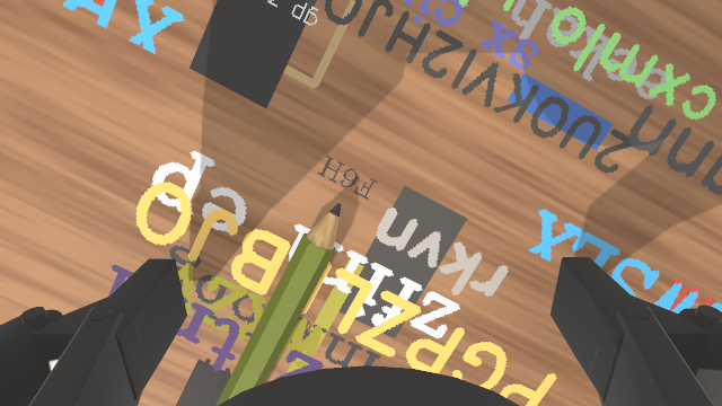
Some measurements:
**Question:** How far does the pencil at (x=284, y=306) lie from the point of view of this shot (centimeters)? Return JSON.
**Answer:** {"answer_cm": 13}

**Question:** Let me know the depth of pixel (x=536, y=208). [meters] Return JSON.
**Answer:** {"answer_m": 0.13}

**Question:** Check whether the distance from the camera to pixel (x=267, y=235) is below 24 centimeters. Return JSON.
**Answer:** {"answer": true}

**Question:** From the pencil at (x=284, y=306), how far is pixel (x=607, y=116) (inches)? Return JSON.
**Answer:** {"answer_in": 4}

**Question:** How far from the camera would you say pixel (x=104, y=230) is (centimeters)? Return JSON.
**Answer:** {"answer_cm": 14}

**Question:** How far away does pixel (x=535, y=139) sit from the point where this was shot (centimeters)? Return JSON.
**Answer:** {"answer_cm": 13}

